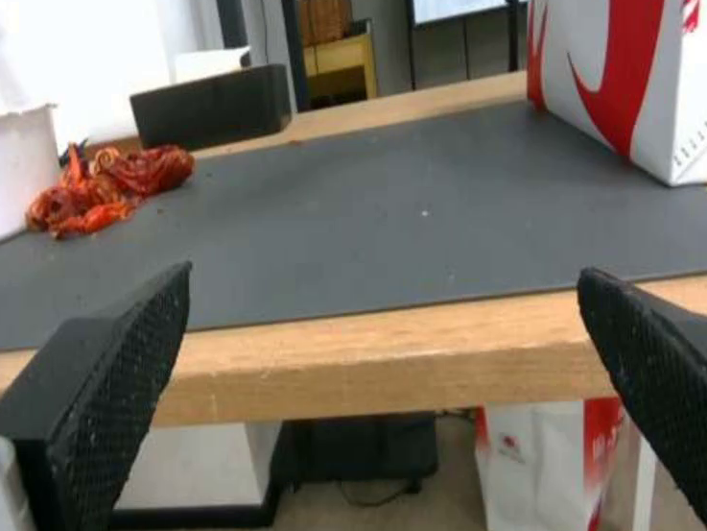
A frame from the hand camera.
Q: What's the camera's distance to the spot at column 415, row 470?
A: 118.4 centimetres
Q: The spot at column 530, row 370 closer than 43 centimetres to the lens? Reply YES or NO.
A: YES
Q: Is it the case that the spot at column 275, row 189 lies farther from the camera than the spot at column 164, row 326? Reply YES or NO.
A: YES
